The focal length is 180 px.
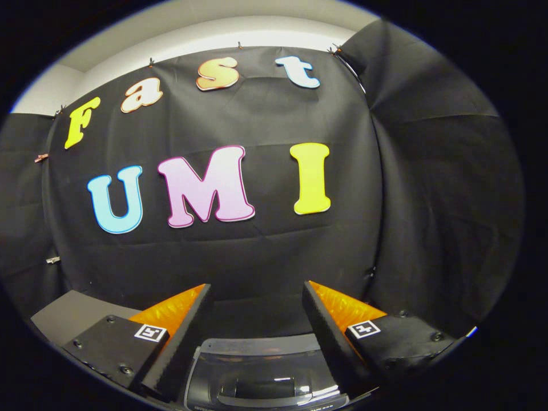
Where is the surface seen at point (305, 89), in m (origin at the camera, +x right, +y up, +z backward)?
(0.167, 0.637, -0.699)

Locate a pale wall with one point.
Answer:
[207, 34]

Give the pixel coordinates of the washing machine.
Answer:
(258,373)

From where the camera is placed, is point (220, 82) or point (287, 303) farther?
point (287, 303)

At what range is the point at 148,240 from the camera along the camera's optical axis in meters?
0.645

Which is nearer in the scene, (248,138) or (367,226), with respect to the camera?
(248,138)

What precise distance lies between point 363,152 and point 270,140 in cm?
43.9

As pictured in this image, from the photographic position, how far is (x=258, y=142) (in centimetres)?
69.0

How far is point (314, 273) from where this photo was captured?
77.5 cm

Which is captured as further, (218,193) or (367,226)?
(367,226)

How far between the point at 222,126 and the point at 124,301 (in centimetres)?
118.7

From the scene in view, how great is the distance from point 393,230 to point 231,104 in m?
0.974

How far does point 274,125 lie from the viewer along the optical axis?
2.275ft

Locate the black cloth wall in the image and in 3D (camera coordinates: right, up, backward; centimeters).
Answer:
(253, 251), at (-8.3, -21.5, -72.6)

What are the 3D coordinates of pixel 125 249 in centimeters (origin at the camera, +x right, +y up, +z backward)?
(-68.7, -23.2, -62.2)

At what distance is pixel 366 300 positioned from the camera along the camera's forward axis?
0.824m

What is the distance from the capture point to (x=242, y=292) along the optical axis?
734 millimetres

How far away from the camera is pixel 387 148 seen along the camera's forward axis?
2.379 feet

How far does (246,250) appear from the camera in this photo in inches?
28.39

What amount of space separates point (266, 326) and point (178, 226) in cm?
73.1
